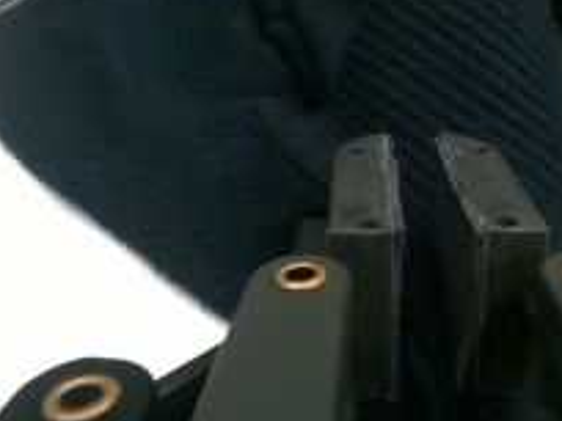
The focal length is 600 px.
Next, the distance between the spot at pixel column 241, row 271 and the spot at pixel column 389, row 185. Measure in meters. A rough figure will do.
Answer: Around 0.07 m.
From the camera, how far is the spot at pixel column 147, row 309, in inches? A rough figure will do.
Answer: Its depth is about 6 in.
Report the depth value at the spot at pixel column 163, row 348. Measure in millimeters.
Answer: Looks like 144 mm.
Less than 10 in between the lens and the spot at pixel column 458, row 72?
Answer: Yep
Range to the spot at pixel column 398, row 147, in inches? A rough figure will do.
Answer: Maybe 6 in.
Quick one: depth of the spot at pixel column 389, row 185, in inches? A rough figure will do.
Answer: It's about 4 in away.
